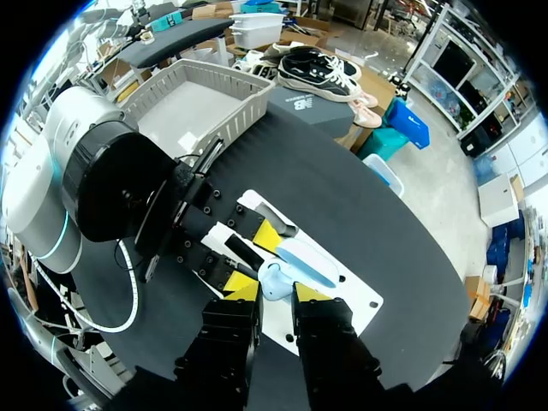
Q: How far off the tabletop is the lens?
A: The lens's height over the tabletop is 0.276 m.
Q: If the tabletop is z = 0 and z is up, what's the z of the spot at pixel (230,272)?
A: Relative to the tabletop, the height of the spot at pixel (230,272) is 0.147 m.
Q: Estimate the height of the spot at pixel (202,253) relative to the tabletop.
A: Measured up from the tabletop, the spot at pixel (202,253) is at 0.148 m.
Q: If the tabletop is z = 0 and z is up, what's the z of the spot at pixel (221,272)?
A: The spot at pixel (221,272) is 0.147 m above the tabletop.
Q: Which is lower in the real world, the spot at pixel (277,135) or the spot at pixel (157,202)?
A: The one that's lower is the spot at pixel (277,135).
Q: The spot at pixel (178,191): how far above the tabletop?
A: The spot at pixel (178,191) is 0.169 m above the tabletop.
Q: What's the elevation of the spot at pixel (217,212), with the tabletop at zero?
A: Measured up from the tabletop, the spot at pixel (217,212) is at 0.153 m.
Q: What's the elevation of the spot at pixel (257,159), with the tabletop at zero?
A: Measured up from the tabletop, the spot at pixel (257,159) is at 0.000 m.
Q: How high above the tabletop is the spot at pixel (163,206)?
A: Relative to the tabletop, the height of the spot at pixel (163,206) is 0.168 m.
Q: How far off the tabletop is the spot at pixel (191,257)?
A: Relative to the tabletop, the height of the spot at pixel (191,257) is 0.148 m.
